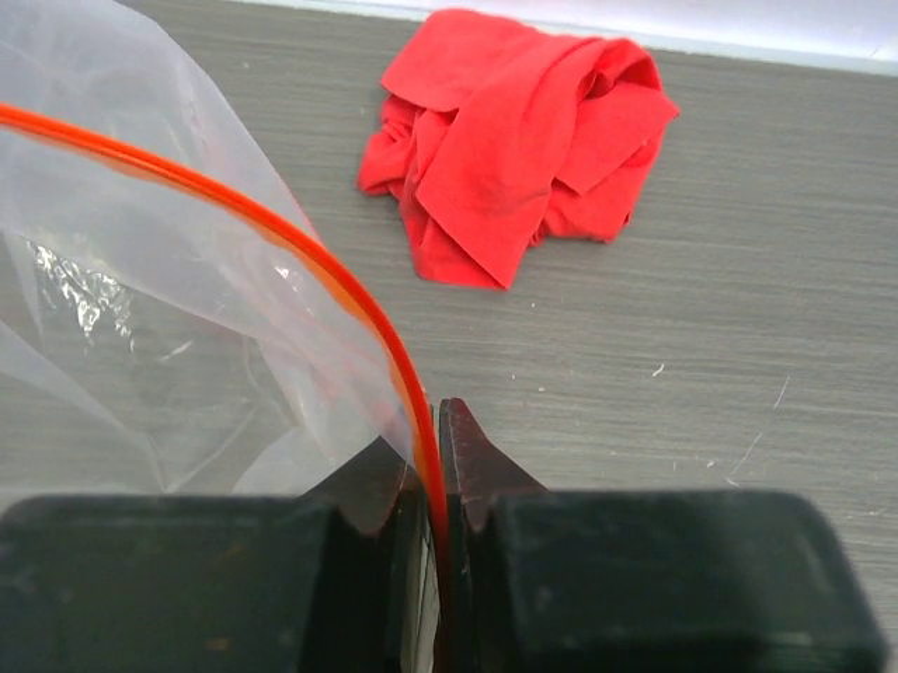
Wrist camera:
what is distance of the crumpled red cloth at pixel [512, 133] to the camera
The depth of the crumpled red cloth at pixel [512, 133] is 13.5 in.
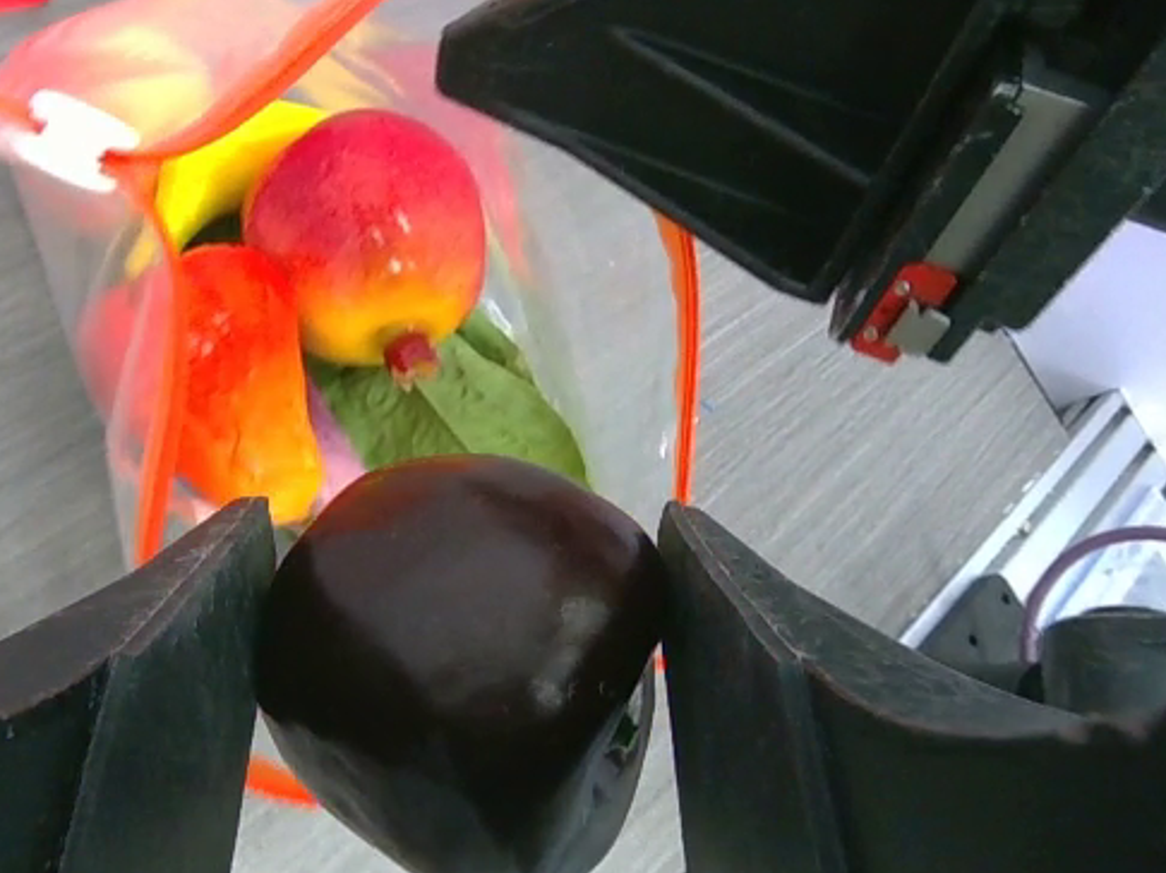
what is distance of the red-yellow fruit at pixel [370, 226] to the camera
The depth of the red-yellow fruit at pixel [370, 226] is 10.3 in.
